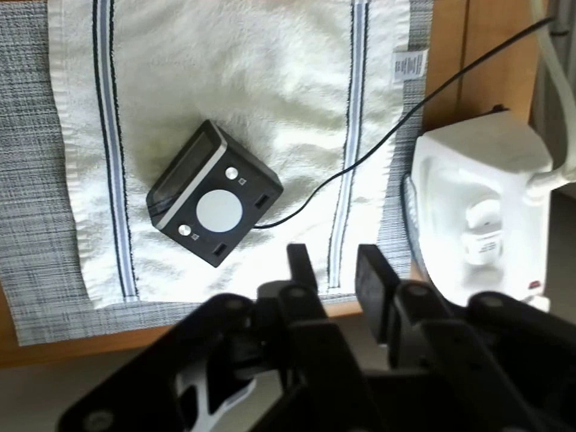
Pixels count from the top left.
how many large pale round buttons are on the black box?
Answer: There is one large pale round button on the black box.
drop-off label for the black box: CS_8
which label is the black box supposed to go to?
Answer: The black box should go to CS_8.
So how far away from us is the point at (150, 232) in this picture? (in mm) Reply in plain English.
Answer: The camera is 440 mm from the point at (150, 232).
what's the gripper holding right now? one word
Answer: Nothing
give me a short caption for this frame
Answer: A black device with a pale round button sits on a striped white towel, with a white appliance to the right.
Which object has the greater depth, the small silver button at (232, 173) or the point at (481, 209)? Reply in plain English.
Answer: Farther: the point at (481, 209)
